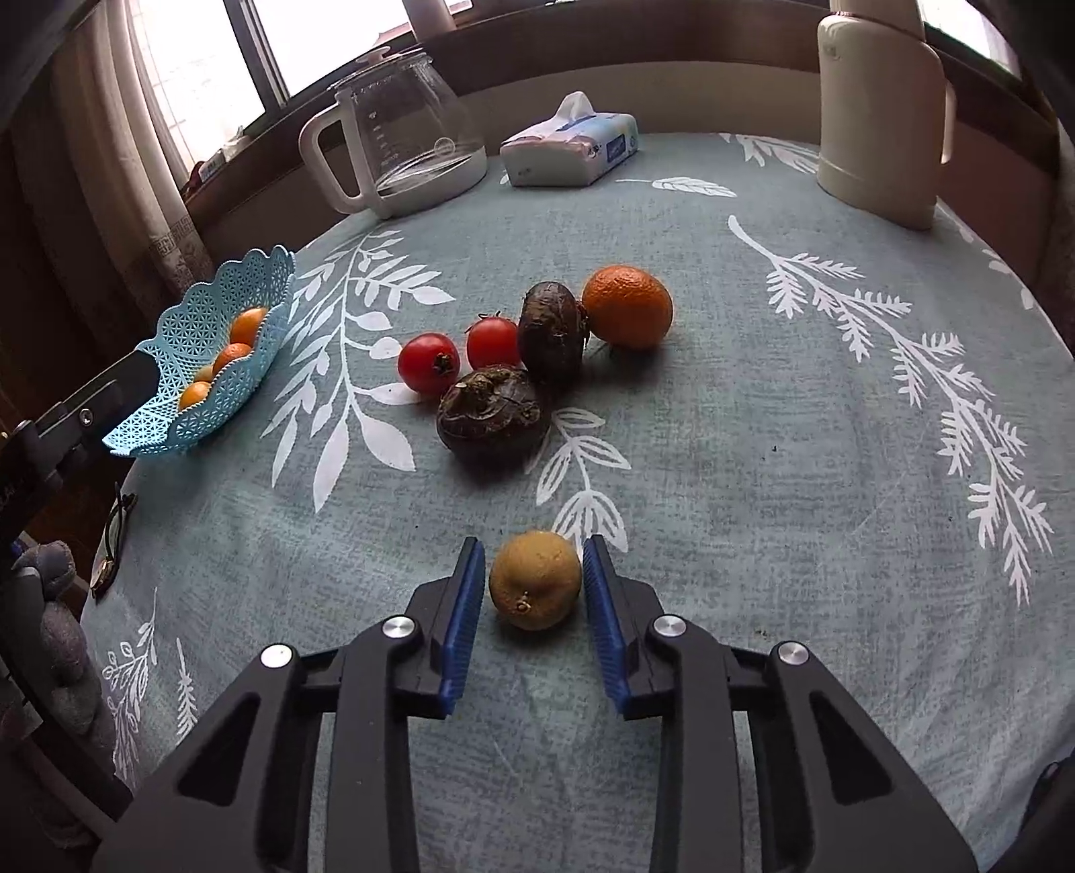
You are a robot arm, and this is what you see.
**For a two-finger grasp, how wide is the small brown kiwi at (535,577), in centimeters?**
I'd say 2.5cm.

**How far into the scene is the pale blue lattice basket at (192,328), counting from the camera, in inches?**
Close to 11.5in.

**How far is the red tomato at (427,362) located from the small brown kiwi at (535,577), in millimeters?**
They're about 112mm apart.

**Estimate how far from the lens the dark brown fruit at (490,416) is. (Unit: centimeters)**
14.7cm or so.

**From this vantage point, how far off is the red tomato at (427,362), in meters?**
0.179m or so.

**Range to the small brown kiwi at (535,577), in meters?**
I'd estimate 0.107m.

